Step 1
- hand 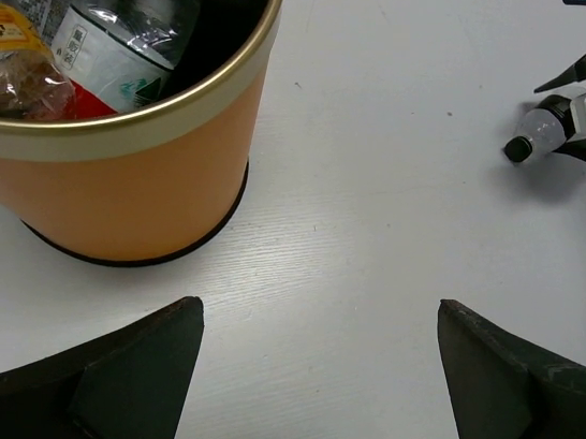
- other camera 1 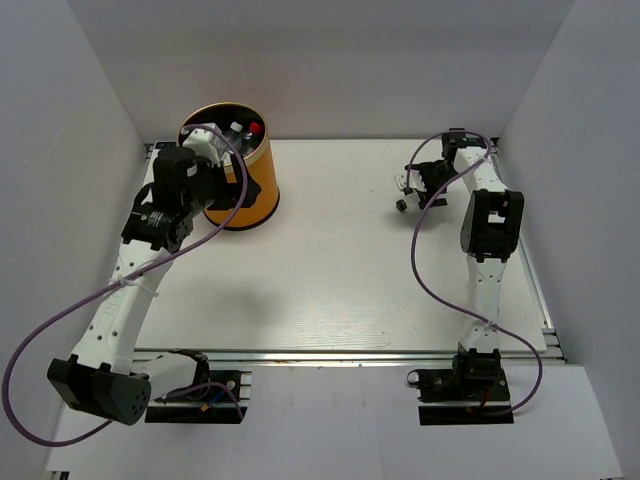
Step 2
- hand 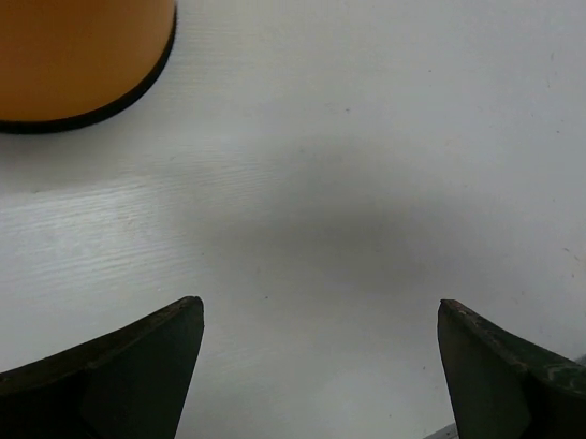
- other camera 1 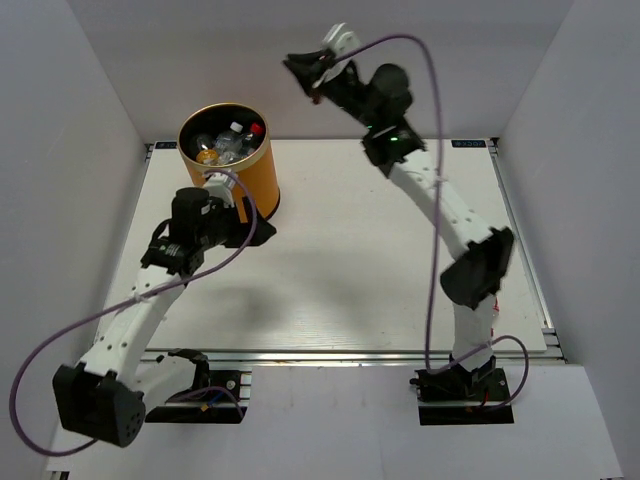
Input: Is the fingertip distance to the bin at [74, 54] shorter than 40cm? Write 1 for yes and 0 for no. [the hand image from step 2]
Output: 1
